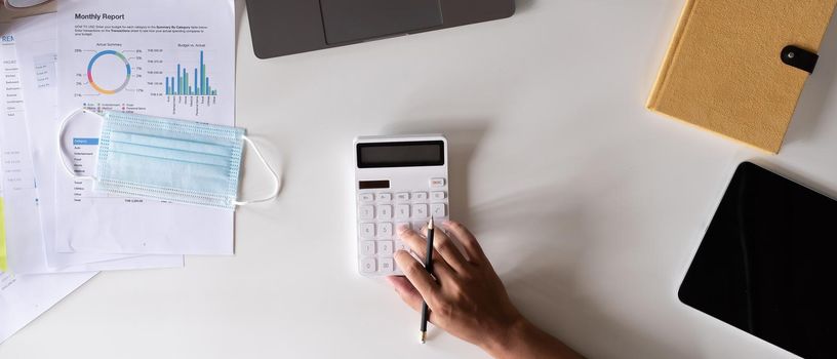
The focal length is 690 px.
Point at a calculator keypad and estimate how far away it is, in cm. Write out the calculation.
Position in the image: (394, 216)
Opposite edges: (360, 254), (445, 178)
Size in the image = sqrt((445 - 360)^2 + (254 - 178)^2) = 114 px
Actual size: about 13.3 cm
Distance from the camera = focal length * actual size / size in the image = 690 * 13.3 / 114 = 80.5 cm
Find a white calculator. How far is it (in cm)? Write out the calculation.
Position in the image: (396, 194)
Opposite edges: (368, 275), (416, 135)
Size in the image = sqrt((416 - 368)^2 + (275 - 135)^2) = 148 px
Actual size: about 17.2 cm
Distance from the camera = focal length * actual size / size in the image = 690 * 17.2 / 148 = 80.2 cm
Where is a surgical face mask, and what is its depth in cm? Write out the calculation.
Position in the image: (169, 160)
Opposite edges: (58, 142), (278, 176)
Size in the image = sqrt((278 - 58)^2 + (176 - 142)^2) = 223 px
Actual size: about 26.4 cm
Distance from the camera = focal length * actual size / size in the image = 690 * 26.4 / 223 = 81.7 cm
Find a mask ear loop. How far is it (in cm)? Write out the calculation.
Position in the image: (61, 144)
Opposite edges: (70, 175), (73, 111)
Size in the image = sqrt((73 - 70)^2 + (175 - 111)^2) = 64 px
Actual size: about 7.7 cm
Distance from the camera = focal length * actual size / size in the image = 690 * 7.7 / 64 = 83.0 cm
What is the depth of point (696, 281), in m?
0.823
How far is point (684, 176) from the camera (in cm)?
83.2
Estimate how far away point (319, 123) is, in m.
0.823
